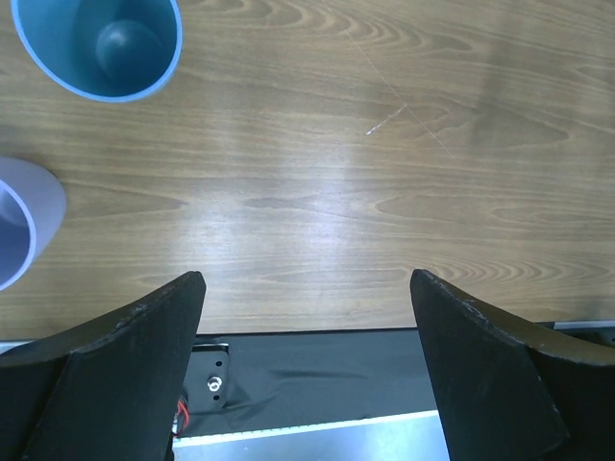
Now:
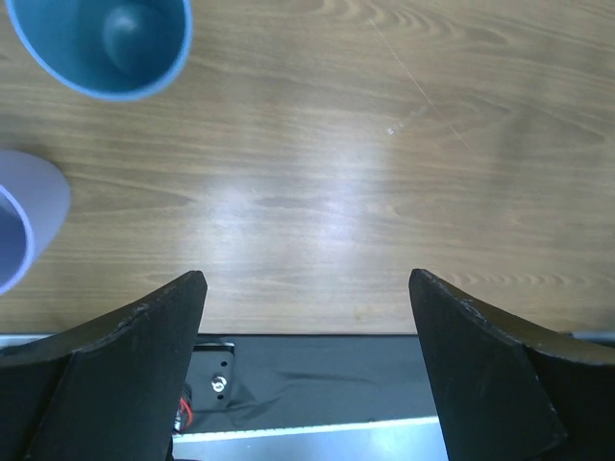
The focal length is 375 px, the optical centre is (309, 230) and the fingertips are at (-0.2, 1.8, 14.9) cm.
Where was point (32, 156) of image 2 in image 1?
[29, 163]
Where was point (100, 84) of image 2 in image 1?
[97, 89]
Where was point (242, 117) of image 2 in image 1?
[229, 123]
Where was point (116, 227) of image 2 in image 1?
[111, 231]
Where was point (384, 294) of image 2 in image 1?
[372, 289]
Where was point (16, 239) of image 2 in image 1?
[18, 241]
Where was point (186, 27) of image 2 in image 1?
[178, 34]
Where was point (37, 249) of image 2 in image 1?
[37, 250]
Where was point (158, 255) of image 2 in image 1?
[151, 258]
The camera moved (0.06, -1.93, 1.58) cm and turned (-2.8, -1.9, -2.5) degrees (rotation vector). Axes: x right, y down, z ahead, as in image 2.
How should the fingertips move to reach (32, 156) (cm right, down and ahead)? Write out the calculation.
In image 1: (29, 163)
Lens distortion: small
Without the rotation = (29, 163) rotated by (2.8, 1.9, 2.5) degrees = (49, 134)
Parallax in y = 134 - 156 = -22 px
Pixels from centre = 134 - 230 = -96 px
Depth = (focal length * move down - pixels from centre * move ahead) / parallax = (375 * (-1.93) - (-96) * 1.58) / (-22) = (-723.75 - (-151.68)) / (-22) = -572.07 / (-22) = 26.0 cm
Right of the camera ≈ -19.4 cm
Down from the camera ≈ -5.2 cm
From the fingertips = (right, down, depth) - fingertips = (-19.4, -5.2, 26.0) - (-0.2, 1.8, 14.9) = (-19.2, -7.0, 11.1) cm
Between the fingers? no
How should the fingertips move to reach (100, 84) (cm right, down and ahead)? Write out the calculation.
In image 1: (97, 89)
Lens distortion: small
Without the rotation = (97, 89) rotated by (2.8, 1.9, 2.5) degrees = (116, 61)
Parallax in y = 61 - 84 = -23 px
Pixels from centre = 61 - 230 = -169 px
Depth = (focal length * move down - pixels from centre * move ahead) / parallax = (375 * (-1.93) - (-169) * 1.58) / (-23) = (-723.75 - (-267.02)) / (-23) = -456.73 / (-23) = 19.9 cm
Right of the camera = (x - centre x) * depth / focal length = (100 - 309) * 19.9 / 375 = -11.1 cm
Down from the camera = (y - centre y) * depth / focal length = (84 - 230) * 19.9 / 375 = -7.7 cm
From the fingertips = (right, down, depth) - fingertips = (-11.1, -7.7, 19.9) - (-0.2, 1.8, 14.9) = (-10.9, -9.5, 5.0) cm
Between the fingers? no
